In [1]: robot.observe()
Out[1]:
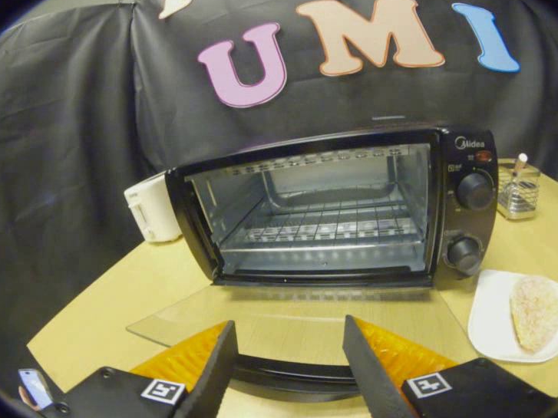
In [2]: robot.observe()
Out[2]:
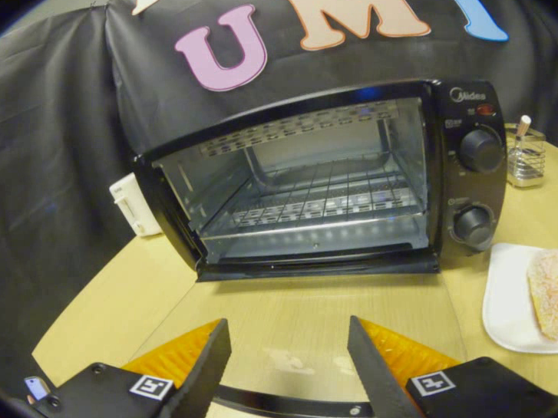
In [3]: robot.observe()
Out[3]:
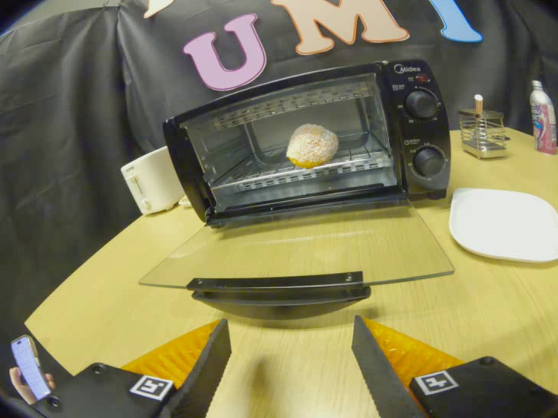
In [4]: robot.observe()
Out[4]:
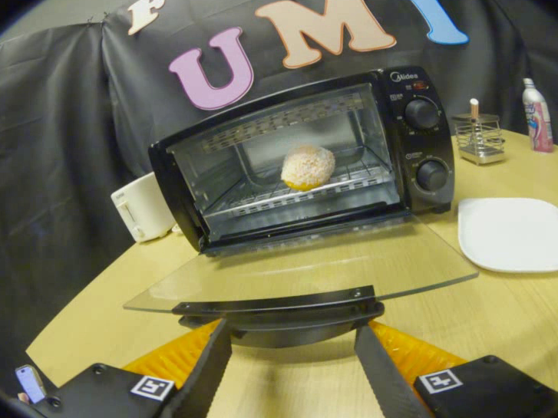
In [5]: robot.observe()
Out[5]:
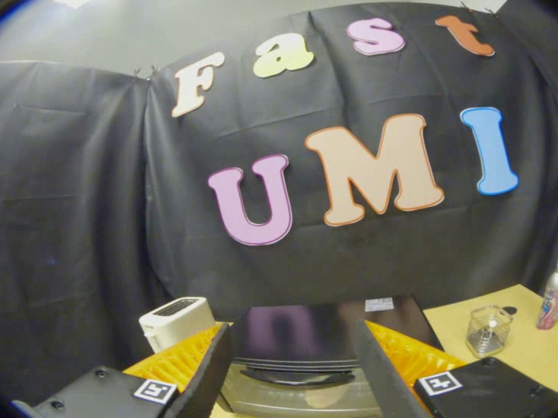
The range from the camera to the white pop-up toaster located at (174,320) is 52.6 cm.
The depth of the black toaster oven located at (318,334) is 32.2 cm.
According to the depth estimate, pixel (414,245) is 62.5 cm from the camera.
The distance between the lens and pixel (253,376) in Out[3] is 14.1 cm.
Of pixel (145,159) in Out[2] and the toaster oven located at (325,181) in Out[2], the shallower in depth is pixel (145,159) in Out[2].
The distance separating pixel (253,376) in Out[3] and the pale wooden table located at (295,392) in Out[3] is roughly 3.5 cm.
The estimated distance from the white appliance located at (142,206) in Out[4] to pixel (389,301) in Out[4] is 55.3 cm.
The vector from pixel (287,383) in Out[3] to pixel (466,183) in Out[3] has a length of 36.8 cm.
